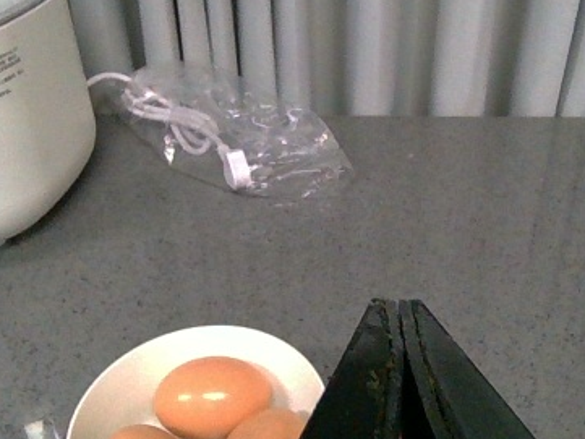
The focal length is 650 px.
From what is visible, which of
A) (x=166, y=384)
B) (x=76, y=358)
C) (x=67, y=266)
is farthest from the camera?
(x=67, y=266)

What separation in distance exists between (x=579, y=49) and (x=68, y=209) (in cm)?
50.4

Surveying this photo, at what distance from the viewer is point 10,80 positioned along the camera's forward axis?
1.396 ft

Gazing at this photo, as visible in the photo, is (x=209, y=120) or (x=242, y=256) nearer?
(x=242, y=256)

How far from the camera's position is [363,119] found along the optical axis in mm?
661

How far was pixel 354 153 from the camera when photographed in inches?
23.71

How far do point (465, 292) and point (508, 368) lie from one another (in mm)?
69

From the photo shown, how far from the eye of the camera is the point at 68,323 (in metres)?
0.424

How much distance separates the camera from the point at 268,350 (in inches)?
13.41

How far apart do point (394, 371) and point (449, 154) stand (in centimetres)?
53.5

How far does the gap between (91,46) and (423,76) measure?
34.3cm

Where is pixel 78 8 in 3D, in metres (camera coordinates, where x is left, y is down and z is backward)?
(0.204, -0.202, -0.615)

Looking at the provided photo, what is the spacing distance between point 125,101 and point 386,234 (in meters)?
0.304

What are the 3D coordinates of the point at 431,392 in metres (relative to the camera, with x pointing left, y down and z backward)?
(-0.017, 0.021, -0.078)

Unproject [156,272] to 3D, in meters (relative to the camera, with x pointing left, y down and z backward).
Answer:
(0.095, 0.037, -0.463)

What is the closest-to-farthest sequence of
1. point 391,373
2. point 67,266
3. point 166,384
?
point 391,373 → point 166,384 → point 67,266

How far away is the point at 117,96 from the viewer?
2.134ft

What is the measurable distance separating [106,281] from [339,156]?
216mm

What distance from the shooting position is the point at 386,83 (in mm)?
664

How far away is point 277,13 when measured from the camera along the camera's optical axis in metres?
0.614

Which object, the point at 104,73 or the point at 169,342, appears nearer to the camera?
the point at 169,342

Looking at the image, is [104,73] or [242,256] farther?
[104,73]

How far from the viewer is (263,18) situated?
2.008ft
